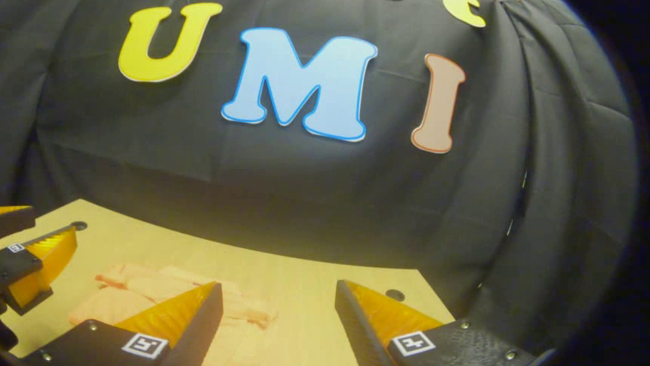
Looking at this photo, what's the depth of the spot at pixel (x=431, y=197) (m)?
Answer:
I'd estimate 0.653 meters.
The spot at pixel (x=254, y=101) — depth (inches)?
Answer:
The depth is 21.0 inches.
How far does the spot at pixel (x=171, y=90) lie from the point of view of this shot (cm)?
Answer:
I'd say 48.5 centimeters.
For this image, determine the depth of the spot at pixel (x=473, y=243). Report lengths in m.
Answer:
About 0.655 meters from the camera.
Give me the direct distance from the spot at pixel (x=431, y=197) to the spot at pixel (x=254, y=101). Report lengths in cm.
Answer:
It comes to 56.0 centimeters.
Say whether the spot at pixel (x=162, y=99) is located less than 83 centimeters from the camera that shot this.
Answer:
yes
